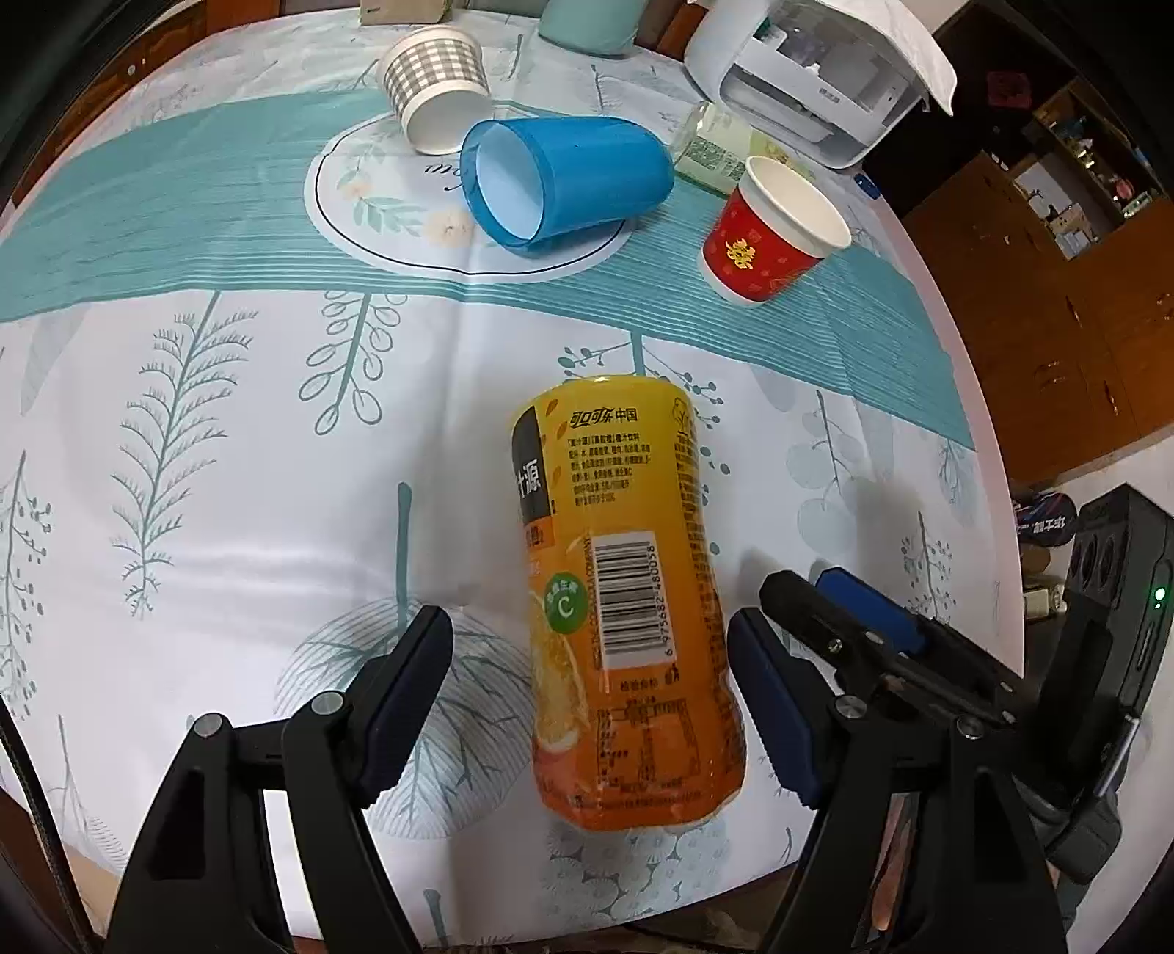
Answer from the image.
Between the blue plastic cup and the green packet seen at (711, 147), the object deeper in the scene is the green packet.
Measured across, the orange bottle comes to 5.0 cm.
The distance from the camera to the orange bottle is 9.7 cm.
